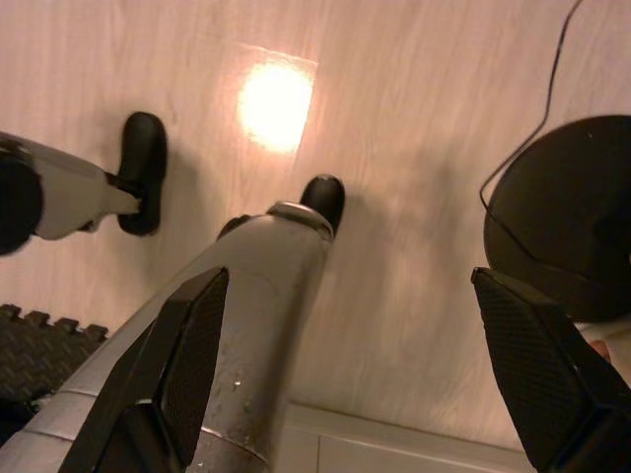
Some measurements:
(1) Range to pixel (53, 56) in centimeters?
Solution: 58 cm
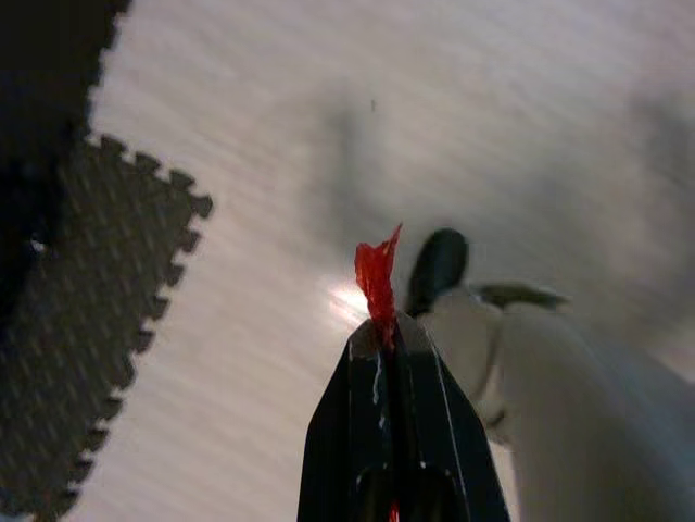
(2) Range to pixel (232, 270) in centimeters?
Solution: 58 cm
